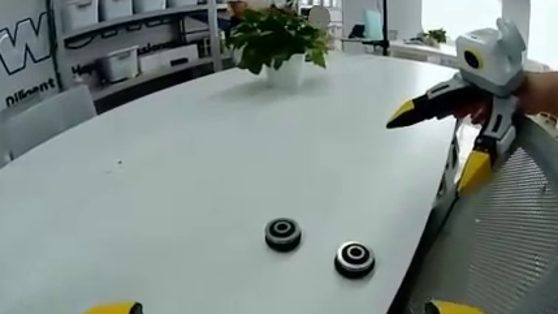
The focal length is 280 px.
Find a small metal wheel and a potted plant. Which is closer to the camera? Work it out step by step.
Small metal wheel: pixel (281, 231), depth ≈ 32.0 cm
Potted plant: pixel (272, 38), depth ≈ 82.8 cm
Depths: 32.0 < 82.8
Closer: small metal wheel
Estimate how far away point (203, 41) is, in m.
2.589
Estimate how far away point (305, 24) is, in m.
0.851
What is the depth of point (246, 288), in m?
0.275
